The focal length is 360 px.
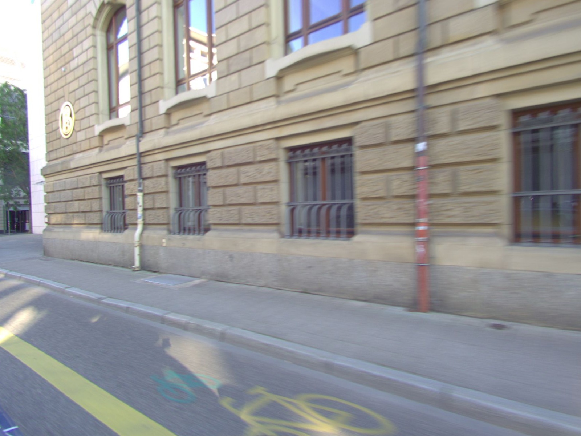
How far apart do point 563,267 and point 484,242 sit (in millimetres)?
788

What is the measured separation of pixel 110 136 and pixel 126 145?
62.3 inches

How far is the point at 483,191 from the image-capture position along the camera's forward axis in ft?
15.5

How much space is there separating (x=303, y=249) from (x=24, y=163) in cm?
3654

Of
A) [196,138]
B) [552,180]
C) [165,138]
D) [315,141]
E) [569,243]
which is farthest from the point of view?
[165,138]

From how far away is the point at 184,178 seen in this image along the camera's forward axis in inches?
356

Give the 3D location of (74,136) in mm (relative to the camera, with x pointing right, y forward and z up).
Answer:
(-7286, 11801, 2690)

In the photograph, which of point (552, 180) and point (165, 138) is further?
point (165, 138)

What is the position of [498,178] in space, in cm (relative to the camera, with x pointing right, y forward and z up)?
(252, 459, 47)

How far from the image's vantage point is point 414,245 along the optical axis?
5.12m

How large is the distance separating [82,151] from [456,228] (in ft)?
37.5

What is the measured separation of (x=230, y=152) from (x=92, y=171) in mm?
6227

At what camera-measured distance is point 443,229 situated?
502 centimetres

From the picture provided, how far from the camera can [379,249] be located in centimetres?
541

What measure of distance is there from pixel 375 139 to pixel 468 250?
1.96m

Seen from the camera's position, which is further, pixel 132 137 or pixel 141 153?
pixel 132 137

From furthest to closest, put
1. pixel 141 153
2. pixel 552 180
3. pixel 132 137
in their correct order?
pixel 132 137, pixel 141 153, pixel 552 180

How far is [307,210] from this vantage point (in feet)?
21.0

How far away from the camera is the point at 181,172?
8.84 metres

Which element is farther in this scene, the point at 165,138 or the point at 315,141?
the point at 165,138

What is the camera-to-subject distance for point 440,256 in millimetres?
4912

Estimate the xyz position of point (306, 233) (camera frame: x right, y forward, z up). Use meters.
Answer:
(0.29, 6.67, -0.27)

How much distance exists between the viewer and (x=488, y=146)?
4.63 meters
